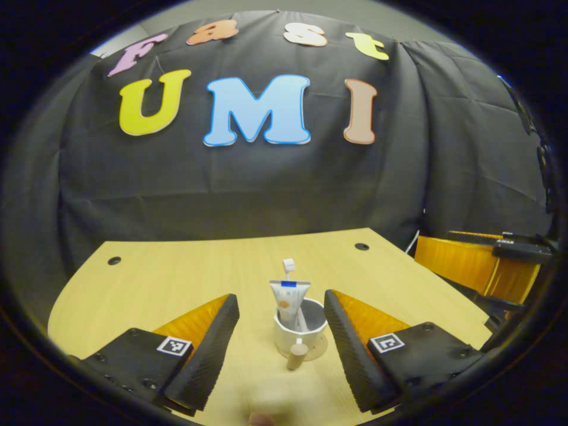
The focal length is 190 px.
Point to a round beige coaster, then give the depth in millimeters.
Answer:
[320, 351], 247 millimeters

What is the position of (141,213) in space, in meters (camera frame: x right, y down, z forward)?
(-0.558, 0.000, 0.592)

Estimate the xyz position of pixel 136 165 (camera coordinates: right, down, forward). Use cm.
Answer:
(-54.1, -20.4, 52.0)

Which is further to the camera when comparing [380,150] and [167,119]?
[380,150]

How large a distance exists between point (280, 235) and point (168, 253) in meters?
0.417

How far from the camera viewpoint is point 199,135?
0.536 metres

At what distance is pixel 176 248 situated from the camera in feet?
1.841

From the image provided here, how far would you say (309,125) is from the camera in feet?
1.929

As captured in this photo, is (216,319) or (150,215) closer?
(216,319)

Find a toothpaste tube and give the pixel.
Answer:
[289, 299]

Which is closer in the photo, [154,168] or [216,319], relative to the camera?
[216,319]

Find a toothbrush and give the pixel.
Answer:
(289, 265)

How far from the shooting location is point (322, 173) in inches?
25.95

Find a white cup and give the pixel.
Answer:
(299,331)

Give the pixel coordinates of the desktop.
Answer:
(168, 278)

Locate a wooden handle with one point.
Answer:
(297, 355)

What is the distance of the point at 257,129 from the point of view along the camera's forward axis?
1.840 feet

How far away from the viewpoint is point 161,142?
0.515 metres

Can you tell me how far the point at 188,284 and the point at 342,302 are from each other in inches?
16.89

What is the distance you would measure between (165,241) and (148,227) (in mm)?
95

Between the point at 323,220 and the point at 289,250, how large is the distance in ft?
0.707

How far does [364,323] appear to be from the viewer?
0.079m

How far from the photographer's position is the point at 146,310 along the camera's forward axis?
0.917ft
